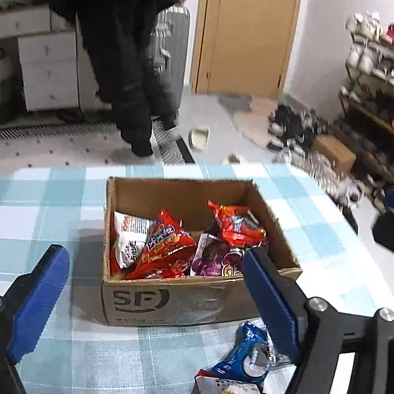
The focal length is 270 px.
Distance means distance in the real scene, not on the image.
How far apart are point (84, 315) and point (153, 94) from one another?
1.368m

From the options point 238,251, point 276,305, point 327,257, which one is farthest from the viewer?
point 327,257

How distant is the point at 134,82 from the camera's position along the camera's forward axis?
104.3cm

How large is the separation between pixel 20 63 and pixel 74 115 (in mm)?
524

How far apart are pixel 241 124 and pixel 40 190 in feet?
5.336

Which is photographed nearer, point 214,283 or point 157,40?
point 214,283

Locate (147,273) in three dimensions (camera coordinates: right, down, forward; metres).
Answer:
(-0.055, 0.087, 0.292)

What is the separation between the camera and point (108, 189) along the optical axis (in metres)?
0.310

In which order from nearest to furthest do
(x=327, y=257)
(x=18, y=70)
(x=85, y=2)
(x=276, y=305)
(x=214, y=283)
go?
(x=276, y=305) < (x=214, y=283) < (x=327, y=257) < (x=85, y=2) < (x=18, y=70)

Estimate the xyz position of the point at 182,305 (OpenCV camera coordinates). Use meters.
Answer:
(-0.012, 0.113, 0.260)

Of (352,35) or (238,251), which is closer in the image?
(238,251)

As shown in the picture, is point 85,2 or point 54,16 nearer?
point 85,2

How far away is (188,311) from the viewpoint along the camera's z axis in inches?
10.71

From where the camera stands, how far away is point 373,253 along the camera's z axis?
1116 millimetres

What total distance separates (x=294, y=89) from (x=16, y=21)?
2464 mm

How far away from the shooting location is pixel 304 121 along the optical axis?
1851 millimetres

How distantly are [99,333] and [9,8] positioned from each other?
172.7cm

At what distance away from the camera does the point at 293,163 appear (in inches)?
57.63

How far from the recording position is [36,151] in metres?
1.231

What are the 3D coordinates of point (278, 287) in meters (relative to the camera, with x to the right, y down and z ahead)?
(0.032, 0.035, 0.095)

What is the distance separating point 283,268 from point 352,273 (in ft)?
0.709

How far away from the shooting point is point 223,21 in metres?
1.862

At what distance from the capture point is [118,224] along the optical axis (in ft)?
1.102
